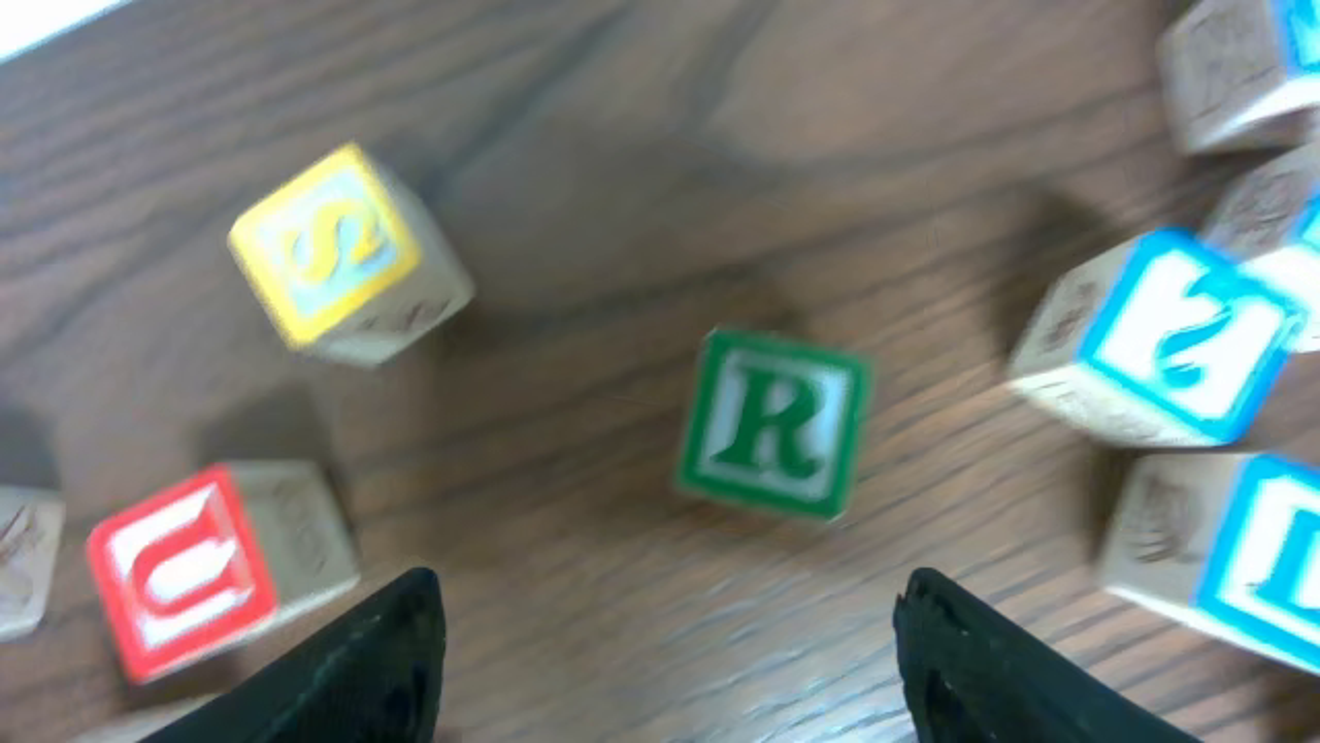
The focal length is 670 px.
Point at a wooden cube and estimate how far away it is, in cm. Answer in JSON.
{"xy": [29, 506], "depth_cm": 14.9}
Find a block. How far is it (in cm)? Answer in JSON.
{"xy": [345, 259], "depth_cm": 12.8}
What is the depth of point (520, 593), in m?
0.147
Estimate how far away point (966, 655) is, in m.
0.075
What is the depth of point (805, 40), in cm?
16.1
